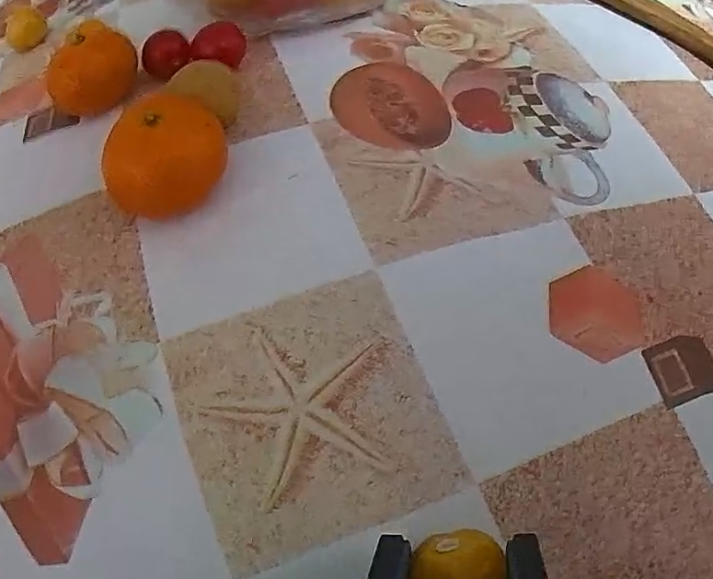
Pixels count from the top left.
> I'm trying to tell which is farther from the camera, the counter seen at column 546, row 348 or the yellow tomato seen at column 459, row 578.
The counter
> From the camera's point of view, which is nearer: the surface at column 422, row 557 or the surface at column 654, row 262?
The surface at column 422, row 557
> I want to know how far the surface at column 677, row 221 is from the camera. Report lengths in millimeters. No need to be exact.
Roughly 180 mm
> Say whether the surface at column 24, row 276 is located less than 80 mm from the camera that shot this.
No
